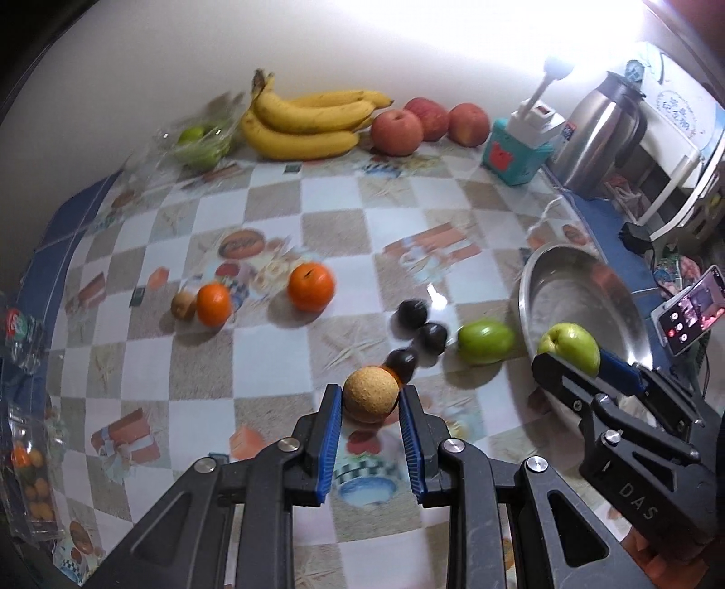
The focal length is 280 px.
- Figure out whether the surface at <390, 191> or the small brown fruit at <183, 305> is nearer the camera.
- Pretty sure it's the small brown fruit at <183, 305>.
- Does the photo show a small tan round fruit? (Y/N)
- Y
